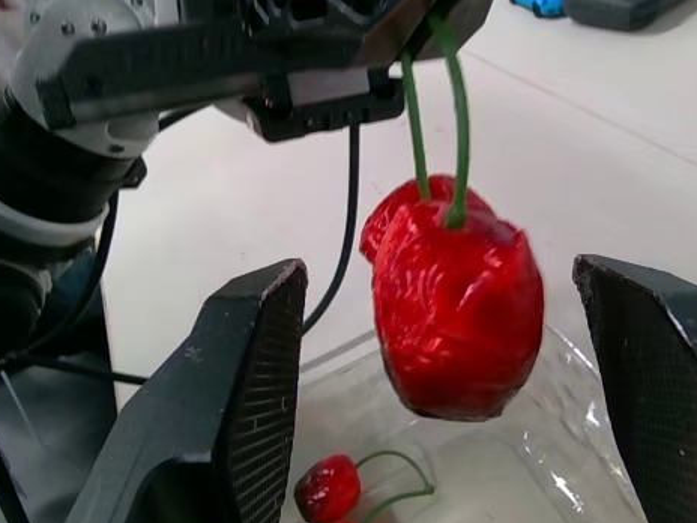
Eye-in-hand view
> Could you tell me how far apart point [488, 504] and the hanging cherries located at [457, 298] really are?
211 millimeters
> Depth reading at the hanging cherries located at [457, 298]?
84 millimeters
> Point [6, 241] is how far from the camera?
258 millimeters
> Depth of point [143, 69] from the viewer?
125 millimeters
> Does point [21, 151] appear closer to the camera than point [265, 128] in this picture?
no
> Camera distance of point [488, 504]?
262 millimeters
> Point [497, 302] closer than 100 millimeters to the lens?
yes
